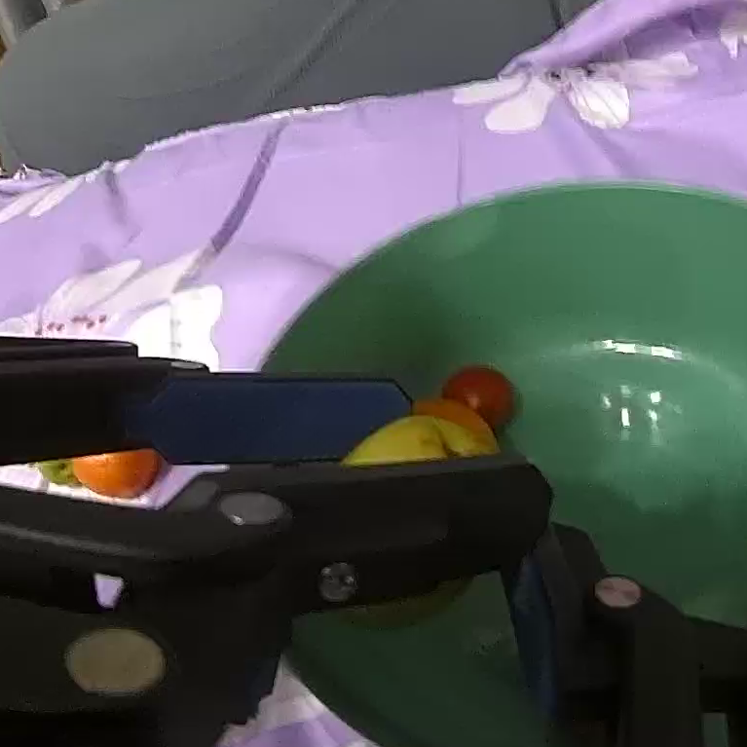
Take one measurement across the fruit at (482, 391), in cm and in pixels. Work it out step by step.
Actual size ≈ 2.7 cm
Opposite edges: (454, 373), (512, 410)
Apparent size = sqrt((512 - 454)^2 + (410 - 373)^2) = 69 px
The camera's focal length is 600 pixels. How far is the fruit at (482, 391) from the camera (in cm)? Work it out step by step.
Depth = focal length * actual size / apparent size = 600 * 2.7 / 69 = 23.5 cm
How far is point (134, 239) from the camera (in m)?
0.447
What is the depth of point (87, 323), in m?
0.324
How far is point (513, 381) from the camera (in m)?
0.243
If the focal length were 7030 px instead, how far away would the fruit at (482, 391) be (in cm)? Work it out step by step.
Depth = focal length * actual size / apparent size = 7030 * 2.7 / 69 = 275.1 cm
